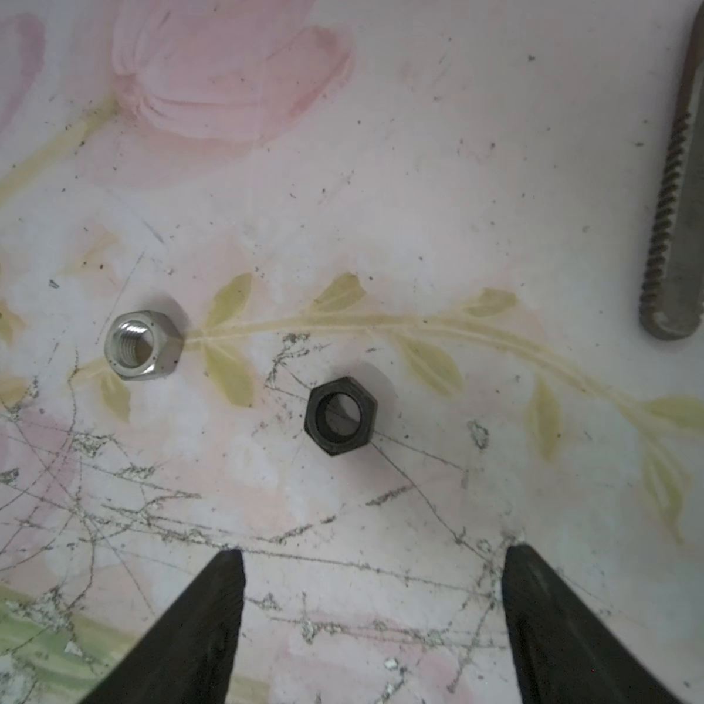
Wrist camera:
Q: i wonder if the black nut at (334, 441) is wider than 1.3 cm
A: yes
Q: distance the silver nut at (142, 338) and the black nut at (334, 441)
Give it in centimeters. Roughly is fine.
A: 9 cm
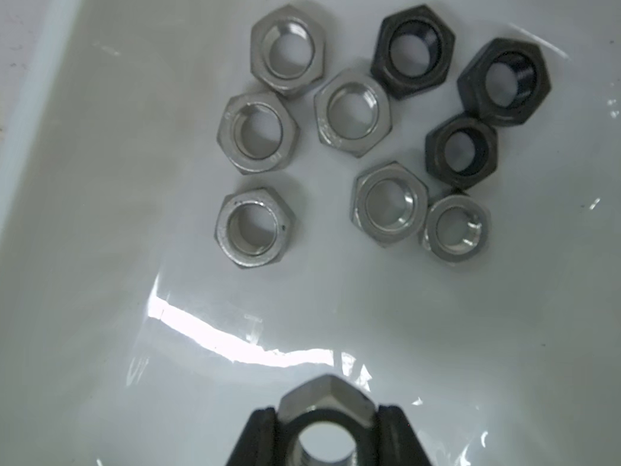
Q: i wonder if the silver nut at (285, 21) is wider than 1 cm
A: yes
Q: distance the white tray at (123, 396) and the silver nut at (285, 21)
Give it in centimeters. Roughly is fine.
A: 14 cm
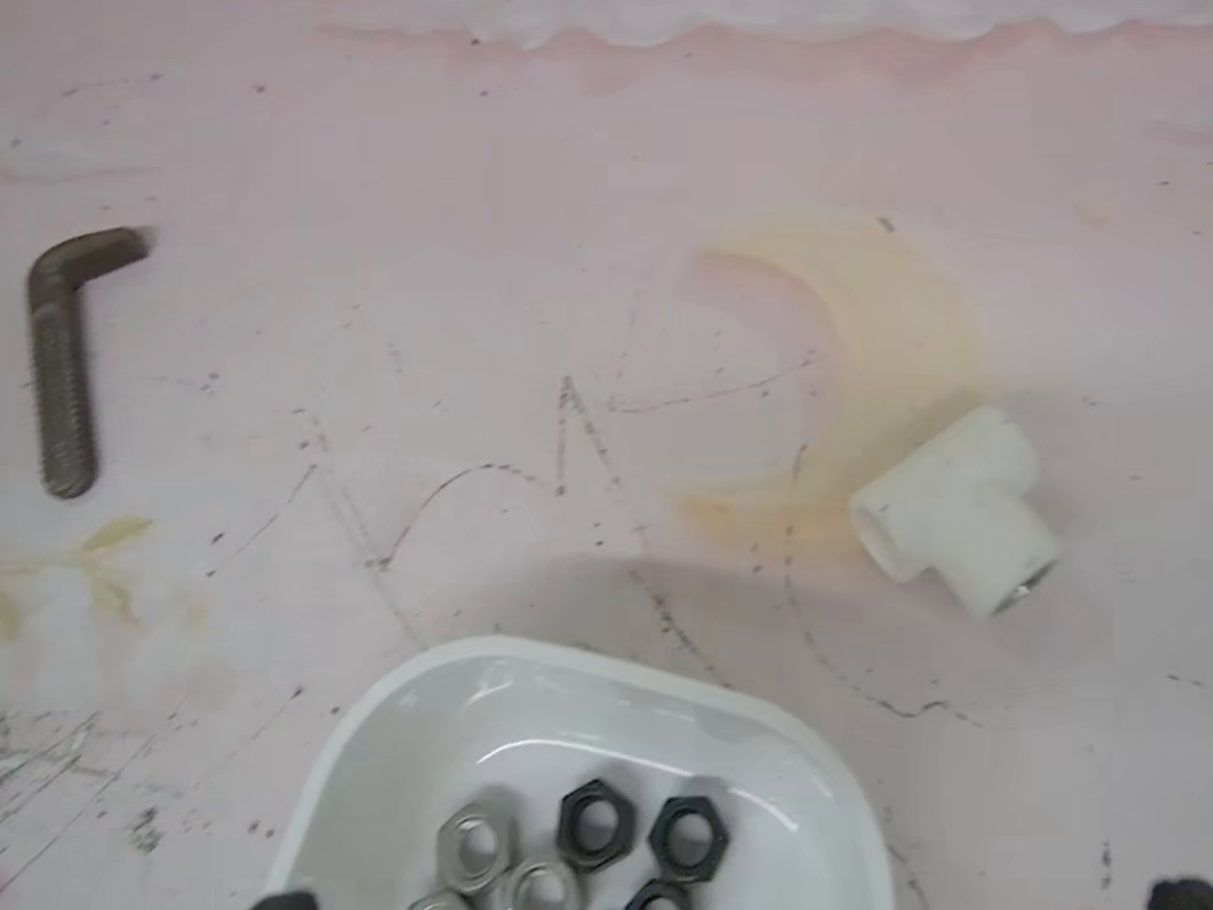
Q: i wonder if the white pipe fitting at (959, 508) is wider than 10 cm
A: no
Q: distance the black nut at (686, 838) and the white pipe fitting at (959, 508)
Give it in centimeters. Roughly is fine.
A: 15 cm
